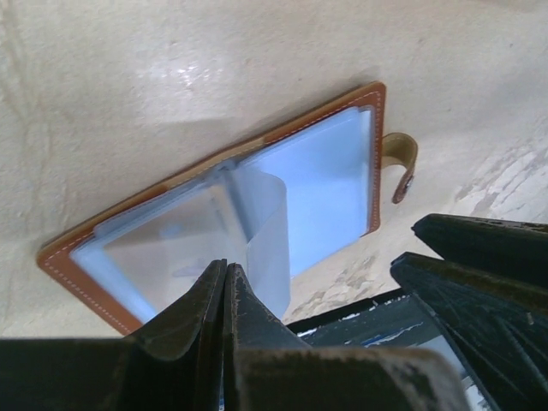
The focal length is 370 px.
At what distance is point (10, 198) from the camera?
11.9 centimetres

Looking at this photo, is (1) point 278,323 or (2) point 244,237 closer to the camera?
(1) point 278,323

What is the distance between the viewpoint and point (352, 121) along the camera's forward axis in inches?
6.38

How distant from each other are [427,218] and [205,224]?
94mm

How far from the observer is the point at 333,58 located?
0.150 meters

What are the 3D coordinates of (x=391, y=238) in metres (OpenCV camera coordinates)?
(0.084, 0.024, 0.273)

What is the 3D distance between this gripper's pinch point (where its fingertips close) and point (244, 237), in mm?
24

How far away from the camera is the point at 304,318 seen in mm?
286

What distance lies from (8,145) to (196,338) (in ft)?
0.293

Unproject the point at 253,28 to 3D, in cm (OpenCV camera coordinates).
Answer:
(-0.7, -6.1, 12.6)

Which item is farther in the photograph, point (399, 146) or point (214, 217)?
point (399, 146)

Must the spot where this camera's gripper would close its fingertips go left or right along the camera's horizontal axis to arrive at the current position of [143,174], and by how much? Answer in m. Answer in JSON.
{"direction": "left", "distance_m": 0.032}

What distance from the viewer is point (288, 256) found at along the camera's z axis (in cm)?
18.8

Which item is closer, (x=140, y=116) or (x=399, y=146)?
(x=140, y=116)

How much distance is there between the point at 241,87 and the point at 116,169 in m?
0.056

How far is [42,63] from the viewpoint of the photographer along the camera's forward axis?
0.101 m

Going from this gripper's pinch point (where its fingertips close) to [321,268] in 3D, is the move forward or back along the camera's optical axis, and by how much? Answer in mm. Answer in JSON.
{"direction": "forward", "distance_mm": 103}

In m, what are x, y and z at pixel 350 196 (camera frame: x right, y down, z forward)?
(0.039, -0.005, 0.194)

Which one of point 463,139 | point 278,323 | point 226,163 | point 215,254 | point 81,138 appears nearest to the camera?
point 278,323

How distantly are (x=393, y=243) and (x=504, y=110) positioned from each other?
0.111 meters

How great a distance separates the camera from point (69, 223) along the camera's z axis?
0.447ft

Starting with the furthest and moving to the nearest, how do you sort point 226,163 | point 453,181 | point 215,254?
point 453,181 > point 215,254 > point 226,163

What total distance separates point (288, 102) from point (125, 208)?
0.257ft

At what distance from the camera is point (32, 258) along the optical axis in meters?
0.137

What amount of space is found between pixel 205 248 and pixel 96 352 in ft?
0.447

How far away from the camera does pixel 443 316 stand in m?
0.142

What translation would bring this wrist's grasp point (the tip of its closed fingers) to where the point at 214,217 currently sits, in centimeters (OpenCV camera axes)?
(-0.7, -2.1, 1.0)
